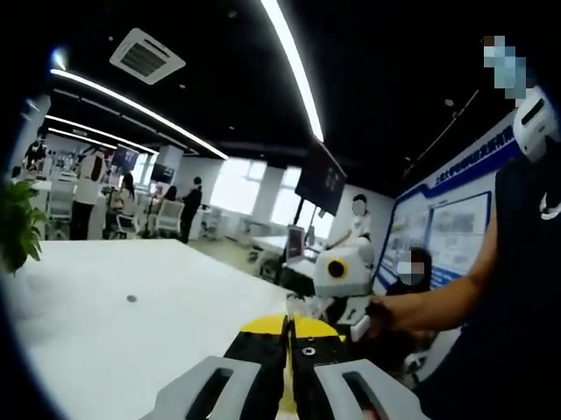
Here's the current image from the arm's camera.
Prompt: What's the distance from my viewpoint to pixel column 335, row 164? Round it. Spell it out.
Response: One hundred seventeen centimetres

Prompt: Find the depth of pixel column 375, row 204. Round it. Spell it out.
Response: Four hundred four centimetres

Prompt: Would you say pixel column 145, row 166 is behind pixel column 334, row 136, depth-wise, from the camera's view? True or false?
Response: True

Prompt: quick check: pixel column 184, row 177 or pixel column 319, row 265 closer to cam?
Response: Pixel column 319, row 265

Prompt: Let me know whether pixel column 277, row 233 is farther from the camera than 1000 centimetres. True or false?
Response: False

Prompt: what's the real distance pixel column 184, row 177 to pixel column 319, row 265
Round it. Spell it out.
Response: Six hundred thirty-five centimetres

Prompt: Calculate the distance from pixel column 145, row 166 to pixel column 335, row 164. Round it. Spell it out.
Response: Six hundred fifteen centimetres

